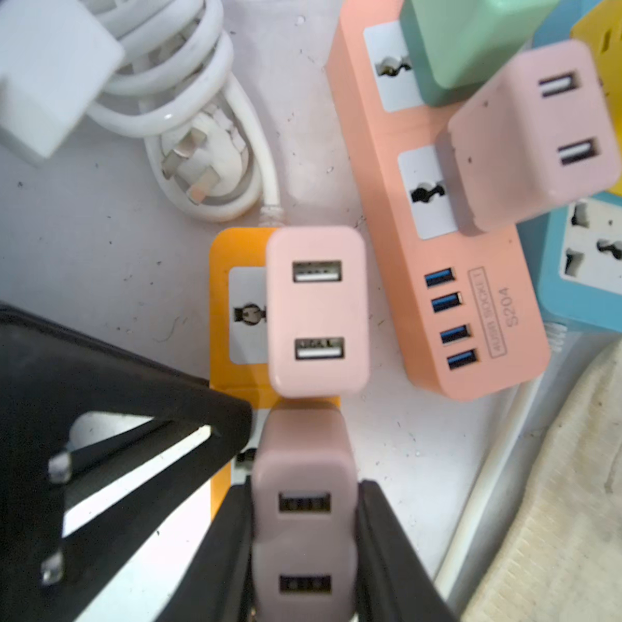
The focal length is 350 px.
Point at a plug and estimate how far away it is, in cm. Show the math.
Position in the image: (526, 145)
Edges: (501, 70), (548, 210)
Span in the image = √((548 - 501)² + (210 - 70)²) = 148 px
Actual span ≈ 3.9 cm
Distance from the camera = focal length × actual span / span in the image = 350 × 3.9 / 148 = 9.2 cm
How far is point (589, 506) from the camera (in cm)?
15.8
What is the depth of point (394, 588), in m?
0.061
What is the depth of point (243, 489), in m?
0.088
